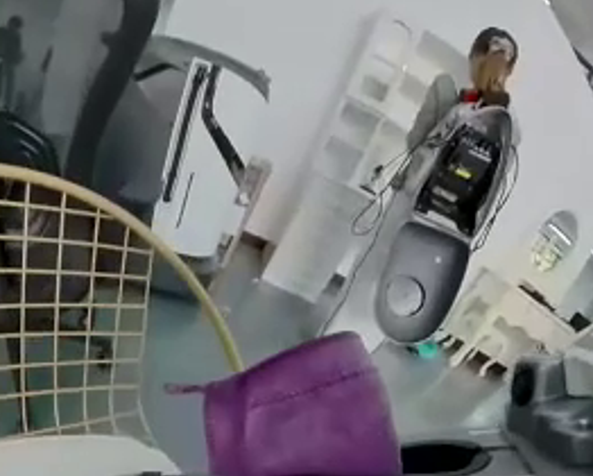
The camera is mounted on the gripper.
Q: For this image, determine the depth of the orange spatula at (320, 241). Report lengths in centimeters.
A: No orange spatula in view.
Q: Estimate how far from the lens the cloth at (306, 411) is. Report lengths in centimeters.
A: Roughly 13.9cm.
